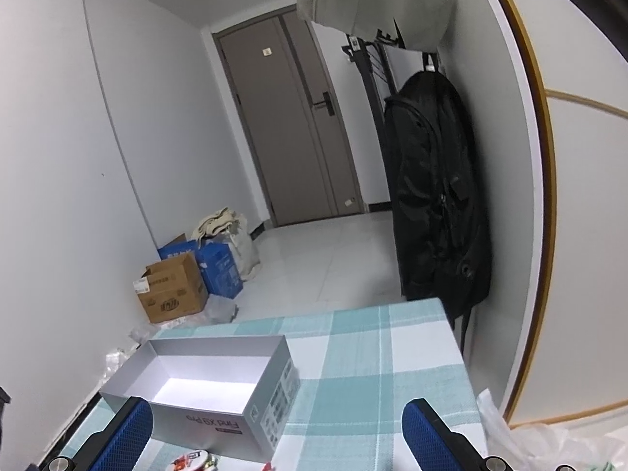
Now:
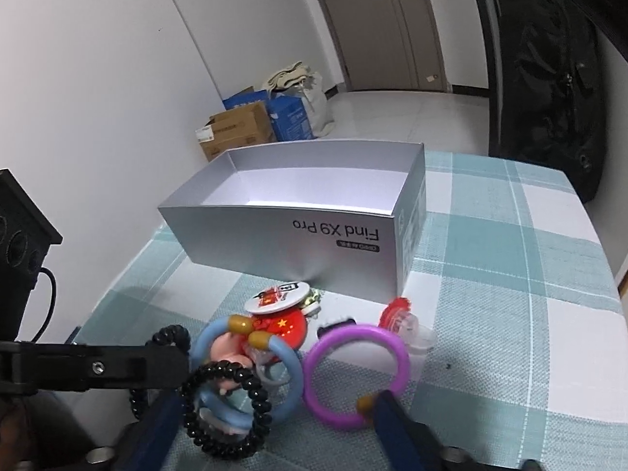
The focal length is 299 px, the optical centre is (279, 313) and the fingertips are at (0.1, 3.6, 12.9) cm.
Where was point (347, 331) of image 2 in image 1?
out of view
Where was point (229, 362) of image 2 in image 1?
out of view
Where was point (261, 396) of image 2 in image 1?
out of view
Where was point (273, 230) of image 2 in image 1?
[176, 420]
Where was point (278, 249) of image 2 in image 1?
[183, 428]
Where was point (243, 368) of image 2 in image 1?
out of view
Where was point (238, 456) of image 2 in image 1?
out of view
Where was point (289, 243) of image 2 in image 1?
[188, 426]
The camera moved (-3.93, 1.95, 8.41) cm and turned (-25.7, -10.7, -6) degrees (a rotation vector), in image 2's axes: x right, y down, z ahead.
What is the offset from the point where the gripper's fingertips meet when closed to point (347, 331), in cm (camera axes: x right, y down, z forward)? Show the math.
Same point in image 1: out of view, so can't triangulate
Depth ≈ 15.3 cm
Right of the camera = (x − centre x) × depth / focal length = (347 − 279) × 15.3 / 299 = 3.5 cm
Down from the camera = (y − centre y) × depth / focal length = (331 − 313) × 15.3 / 299 = 0.9 cm
From the fingertips = (right, down, depth) − fingertips = (3.5, 0.9, 15.3) − (0.1, 3.6, 12.9) = (3.4, -2.7, 2.4) cm
Between the fingers? no
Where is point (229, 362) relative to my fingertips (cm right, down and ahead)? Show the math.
Same point in image 1: out of view, so can't triangulate
Depth ≈ 13.3 cm
Right of the camera = (x − centre x) × depth / focal length = (229 − 279) × 13.3 / 299 = -2.2 cm
Down from the camera = (y − centre y) × depth / focal length = (362 − 313) × 13.3 / 299 = 2.2 cm
From the fingertips = (right, down, depth) − fingertips = (-2.2, 2.2, 13.3) − (0.1, 3.6, 12.9) = (-2.3, -1.4, 0.4) cm
Between the fingers? maybe
